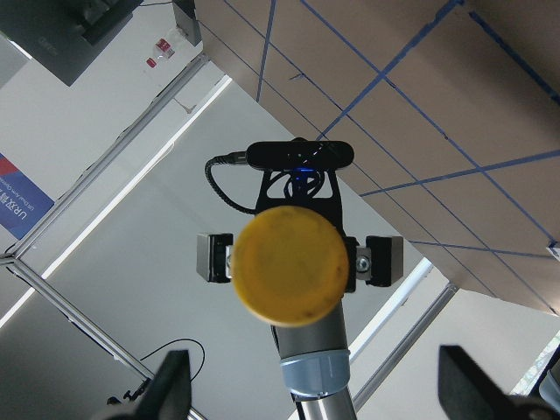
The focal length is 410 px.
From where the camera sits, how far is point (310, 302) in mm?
128

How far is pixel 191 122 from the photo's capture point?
2.508 m

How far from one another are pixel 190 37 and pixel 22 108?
1628 millimetres

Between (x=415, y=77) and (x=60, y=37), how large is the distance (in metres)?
0.966

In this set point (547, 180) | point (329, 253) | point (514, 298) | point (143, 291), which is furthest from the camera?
point (143, 291)

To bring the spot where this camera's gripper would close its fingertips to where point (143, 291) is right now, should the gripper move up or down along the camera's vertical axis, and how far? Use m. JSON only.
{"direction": "down", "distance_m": 0.437}

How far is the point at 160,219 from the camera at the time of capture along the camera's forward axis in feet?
8.150

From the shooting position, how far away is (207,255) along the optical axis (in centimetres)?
23.7

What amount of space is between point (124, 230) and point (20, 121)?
90.2 centimetres

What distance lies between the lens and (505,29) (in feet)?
1.453

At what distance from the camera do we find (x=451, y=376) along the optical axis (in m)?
0.135

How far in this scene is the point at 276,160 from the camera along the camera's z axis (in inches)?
12.74

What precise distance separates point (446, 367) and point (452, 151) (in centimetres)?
66.4

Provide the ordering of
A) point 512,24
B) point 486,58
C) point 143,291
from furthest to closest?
point 143,291
point 486,58
point 512,24

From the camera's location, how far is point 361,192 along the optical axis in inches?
53.82

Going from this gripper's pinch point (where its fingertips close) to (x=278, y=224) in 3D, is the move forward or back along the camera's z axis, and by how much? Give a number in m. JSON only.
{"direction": "back", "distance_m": 0.025}

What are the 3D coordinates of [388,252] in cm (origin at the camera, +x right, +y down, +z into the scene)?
(5.9, 2.4, 22.7)

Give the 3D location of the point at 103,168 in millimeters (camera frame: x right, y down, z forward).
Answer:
(-580, -136, 1326)

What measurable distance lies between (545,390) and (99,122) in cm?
257.5

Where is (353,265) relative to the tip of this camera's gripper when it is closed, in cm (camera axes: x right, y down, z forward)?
(2.9, -2.6, 7.2)

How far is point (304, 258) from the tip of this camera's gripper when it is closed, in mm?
51

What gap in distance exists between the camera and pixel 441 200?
0.944 metres

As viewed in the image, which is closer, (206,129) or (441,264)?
(441,264)

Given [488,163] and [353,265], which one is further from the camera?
[488,163]

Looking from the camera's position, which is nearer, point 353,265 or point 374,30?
point 353,265

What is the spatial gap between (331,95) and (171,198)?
5.819 feet

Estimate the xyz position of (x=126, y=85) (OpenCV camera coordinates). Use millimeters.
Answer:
(-966, -776, 2529)
